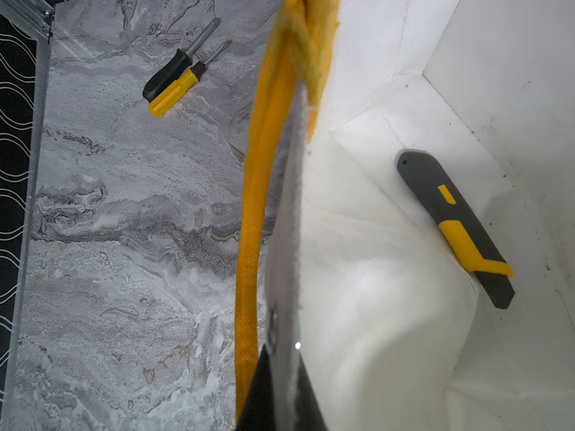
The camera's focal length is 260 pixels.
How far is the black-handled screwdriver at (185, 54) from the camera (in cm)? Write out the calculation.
True size ~ 14.4 cm
Endpoints: (145, 98), (219, 19)
Size in pixels = sqrt((219 - 145)**2 + (98 - 19)**2) = 108 px
Distance = focal length * true size / size in pixels = 260 * 14.4 / 108 = 34.7 cm
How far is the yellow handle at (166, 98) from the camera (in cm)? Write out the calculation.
True size ~ 7.4 cm
Endpoints: (151, 113), (194, 74)
Size in pixels = sqrt((194 - 151)**2 + (113 - 74)**2) = 58 px
Distance = focal length * true size / size in pixels = 260 * 7.4 / 58 = 33.2 cm
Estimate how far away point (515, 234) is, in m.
0.256
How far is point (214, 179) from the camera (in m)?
0.317
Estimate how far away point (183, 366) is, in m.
0.280
